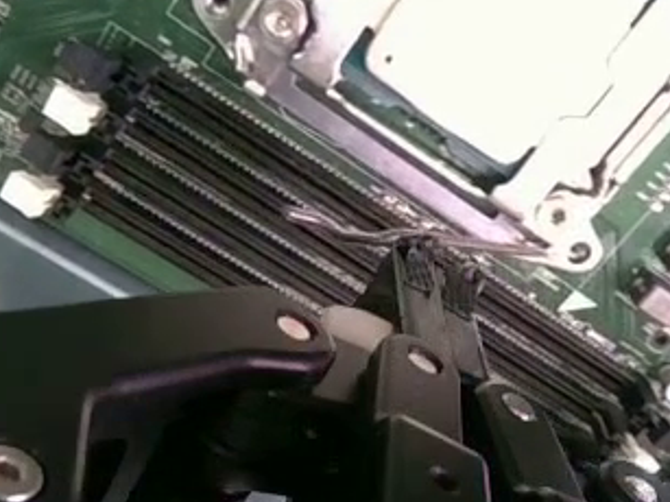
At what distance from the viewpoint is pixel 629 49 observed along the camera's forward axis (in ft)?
0.556

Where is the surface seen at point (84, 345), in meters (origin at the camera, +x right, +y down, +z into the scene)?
(-0.027, 0.010, 0.092)

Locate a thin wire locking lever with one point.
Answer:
(361, 236)

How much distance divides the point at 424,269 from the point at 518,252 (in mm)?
44

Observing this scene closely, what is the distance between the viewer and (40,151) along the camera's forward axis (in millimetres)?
171

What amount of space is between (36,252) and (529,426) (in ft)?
0.389

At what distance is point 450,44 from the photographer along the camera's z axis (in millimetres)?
169

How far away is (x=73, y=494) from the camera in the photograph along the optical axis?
0.240ft

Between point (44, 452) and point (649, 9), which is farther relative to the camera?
point (649, 9)

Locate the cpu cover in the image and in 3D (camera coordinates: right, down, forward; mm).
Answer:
[618,156], at (59, -19, 180)

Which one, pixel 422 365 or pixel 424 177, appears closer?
pixel 422 365

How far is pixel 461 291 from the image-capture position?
0.156m

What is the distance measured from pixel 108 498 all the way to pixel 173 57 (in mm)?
108

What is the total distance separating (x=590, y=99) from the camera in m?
0.174

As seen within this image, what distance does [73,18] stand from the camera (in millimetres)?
178

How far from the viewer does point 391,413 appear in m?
0.104

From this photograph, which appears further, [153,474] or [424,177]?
[424,177]

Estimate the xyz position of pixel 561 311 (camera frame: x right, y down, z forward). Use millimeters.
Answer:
(53, 14, 201)

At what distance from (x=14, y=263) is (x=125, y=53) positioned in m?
0.051
